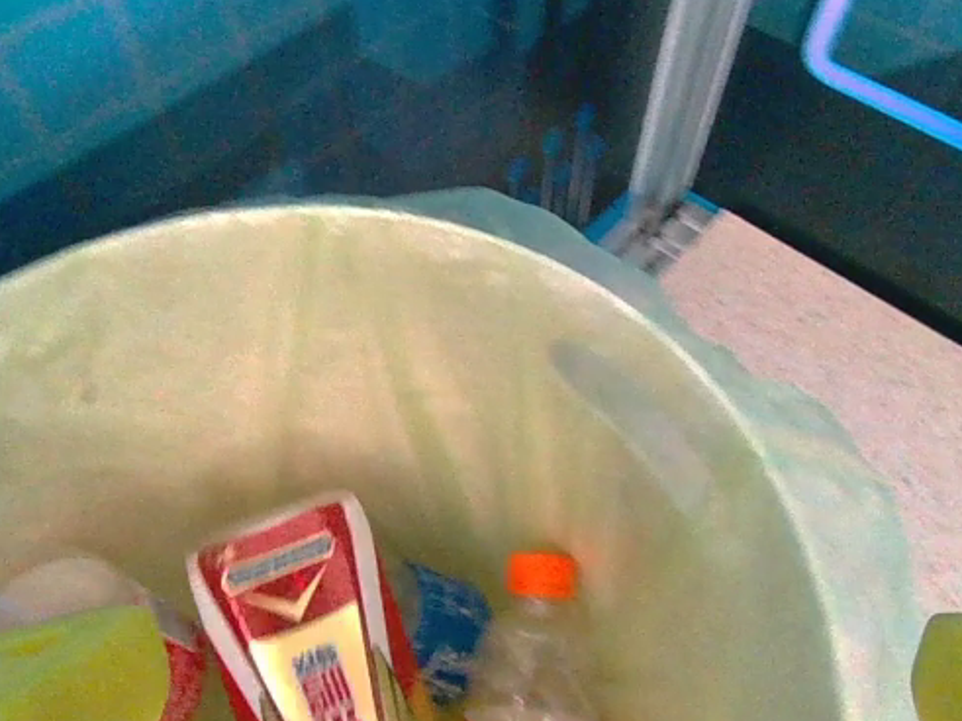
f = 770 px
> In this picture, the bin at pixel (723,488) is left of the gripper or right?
right
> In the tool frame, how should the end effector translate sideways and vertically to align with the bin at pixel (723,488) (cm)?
5.1 centimeters to the right, then 5.2 centimeters down
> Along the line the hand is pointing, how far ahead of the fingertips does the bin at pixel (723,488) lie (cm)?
10.6 centimeters
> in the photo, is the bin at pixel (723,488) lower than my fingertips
no
